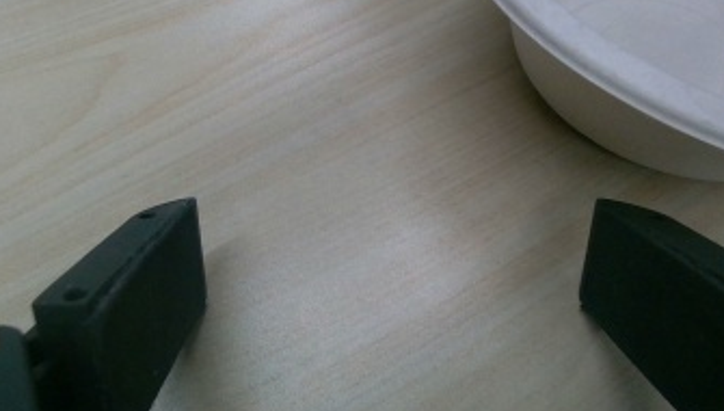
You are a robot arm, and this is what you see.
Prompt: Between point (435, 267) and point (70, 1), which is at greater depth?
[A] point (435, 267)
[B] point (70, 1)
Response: B

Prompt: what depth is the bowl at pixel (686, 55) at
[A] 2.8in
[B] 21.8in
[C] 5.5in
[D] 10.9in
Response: C

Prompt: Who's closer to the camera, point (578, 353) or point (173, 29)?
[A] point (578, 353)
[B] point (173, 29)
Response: A

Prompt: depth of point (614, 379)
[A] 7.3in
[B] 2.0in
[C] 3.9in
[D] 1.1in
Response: C

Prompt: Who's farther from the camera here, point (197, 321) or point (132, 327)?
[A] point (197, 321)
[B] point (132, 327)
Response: A

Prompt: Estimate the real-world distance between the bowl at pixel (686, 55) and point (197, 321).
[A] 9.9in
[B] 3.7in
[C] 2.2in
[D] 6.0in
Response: D

